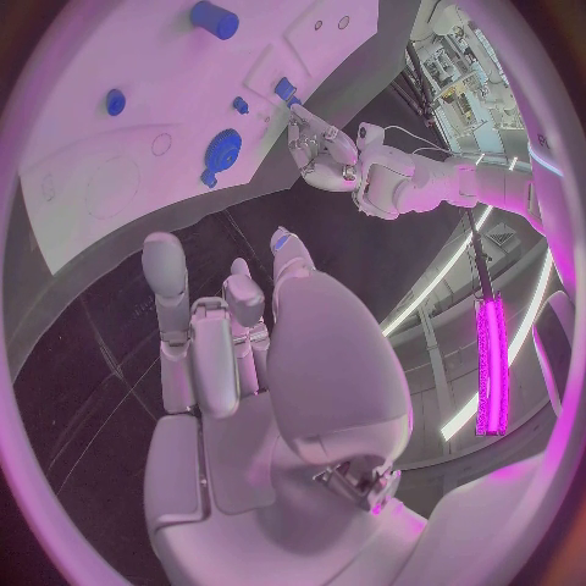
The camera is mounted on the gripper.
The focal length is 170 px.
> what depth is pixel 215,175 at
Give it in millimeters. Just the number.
242
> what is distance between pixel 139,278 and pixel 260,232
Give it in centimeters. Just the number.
68.5
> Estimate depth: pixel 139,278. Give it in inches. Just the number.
19.9
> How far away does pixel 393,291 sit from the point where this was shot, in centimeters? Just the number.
109.6
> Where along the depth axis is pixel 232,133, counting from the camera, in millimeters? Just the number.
180
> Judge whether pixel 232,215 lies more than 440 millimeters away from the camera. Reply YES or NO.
YES
